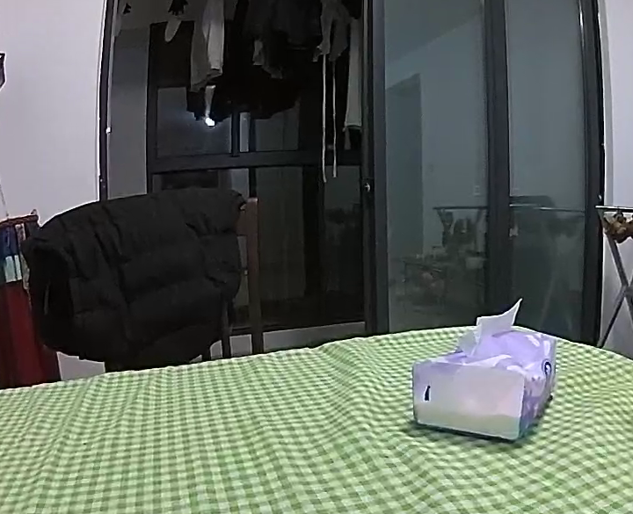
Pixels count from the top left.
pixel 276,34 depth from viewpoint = 273cm
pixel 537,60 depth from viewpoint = 237cm
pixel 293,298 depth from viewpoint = 379cm
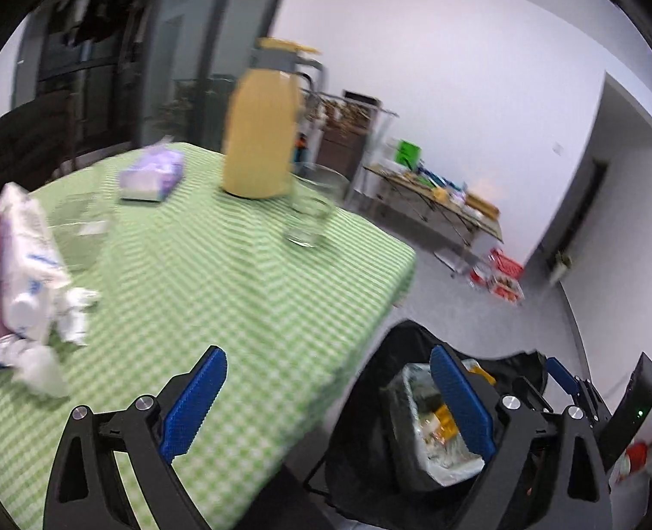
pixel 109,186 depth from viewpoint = 41cm
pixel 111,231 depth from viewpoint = 31cm
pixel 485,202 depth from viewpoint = 189cm
